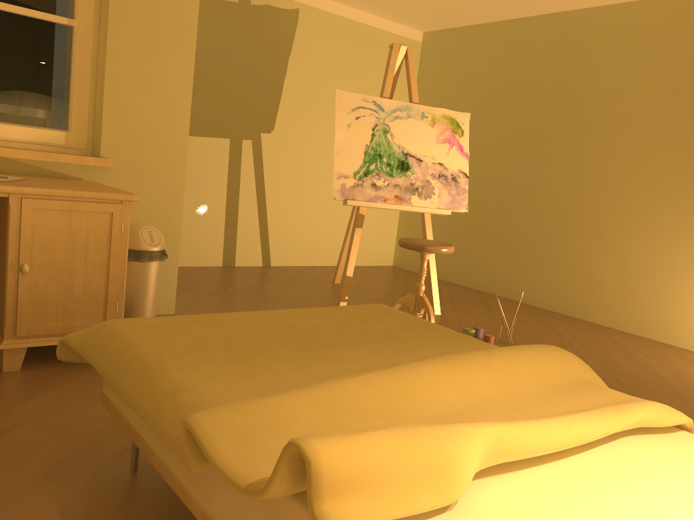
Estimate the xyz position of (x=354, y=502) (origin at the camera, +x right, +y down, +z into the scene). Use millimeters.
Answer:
(11, 361, 895)

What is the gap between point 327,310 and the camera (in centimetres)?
212

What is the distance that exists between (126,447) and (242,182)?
3504 millimetres

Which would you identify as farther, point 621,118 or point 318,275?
point 318,275

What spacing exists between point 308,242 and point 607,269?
2596 millimetres

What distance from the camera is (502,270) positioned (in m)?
5.30

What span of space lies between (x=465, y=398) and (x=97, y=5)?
9.08 ft

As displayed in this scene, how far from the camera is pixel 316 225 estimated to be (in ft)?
18.6

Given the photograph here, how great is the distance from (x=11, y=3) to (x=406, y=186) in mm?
2458

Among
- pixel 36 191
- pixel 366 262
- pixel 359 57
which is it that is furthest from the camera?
pixel 366 262

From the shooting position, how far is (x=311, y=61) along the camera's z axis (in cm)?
531

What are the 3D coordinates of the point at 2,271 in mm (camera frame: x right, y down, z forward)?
(-1393, 45, 2430)

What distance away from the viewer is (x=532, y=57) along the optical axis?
5.07 meters

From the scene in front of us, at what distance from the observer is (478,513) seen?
3.24 ft

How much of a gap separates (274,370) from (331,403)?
0.97ft

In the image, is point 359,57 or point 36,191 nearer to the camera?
point 36,191

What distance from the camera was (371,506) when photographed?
90 centimetres

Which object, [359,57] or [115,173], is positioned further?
[359,57]

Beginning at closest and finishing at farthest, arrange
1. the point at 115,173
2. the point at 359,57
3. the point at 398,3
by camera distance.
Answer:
the point at 115,173 → the point at 398,3 → the point at 359,57

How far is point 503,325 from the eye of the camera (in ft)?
12.0

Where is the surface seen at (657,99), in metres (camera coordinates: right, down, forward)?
(2.20, -1.14, 4.27)

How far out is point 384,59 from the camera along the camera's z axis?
5.82 meters

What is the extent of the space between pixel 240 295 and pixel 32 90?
179 cm
